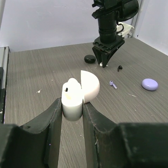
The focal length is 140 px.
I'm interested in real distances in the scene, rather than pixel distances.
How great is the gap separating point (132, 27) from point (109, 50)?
5.12 inches

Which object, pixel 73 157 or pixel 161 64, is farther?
pixel 161 64

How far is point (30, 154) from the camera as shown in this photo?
51 millimetres

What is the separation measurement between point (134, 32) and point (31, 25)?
600mm

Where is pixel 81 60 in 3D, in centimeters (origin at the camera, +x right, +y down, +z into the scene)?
(-1.0, -10.1, 59.4)

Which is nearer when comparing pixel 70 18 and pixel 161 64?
pixel 161 64

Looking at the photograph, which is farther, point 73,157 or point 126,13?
point 126,13

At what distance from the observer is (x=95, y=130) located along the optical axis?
0.066m

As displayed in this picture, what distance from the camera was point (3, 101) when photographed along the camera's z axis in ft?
1.238

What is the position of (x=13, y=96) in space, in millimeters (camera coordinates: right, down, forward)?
(-213, 38, 398)

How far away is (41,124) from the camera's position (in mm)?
79

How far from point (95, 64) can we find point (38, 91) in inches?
10.30

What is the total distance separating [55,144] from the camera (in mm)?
93

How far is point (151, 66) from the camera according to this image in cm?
58.3

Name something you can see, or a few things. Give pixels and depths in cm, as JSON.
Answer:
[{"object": "lilac case", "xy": [150, 84], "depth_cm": 45.2}, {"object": "white charging case", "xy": [72, 107], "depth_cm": 12.2}, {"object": "lilac earbud", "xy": [113, 84], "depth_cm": 46.6}]

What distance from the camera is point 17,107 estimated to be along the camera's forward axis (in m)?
0.367

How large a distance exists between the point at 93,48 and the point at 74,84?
41.1cm

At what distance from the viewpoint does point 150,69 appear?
56.0cm
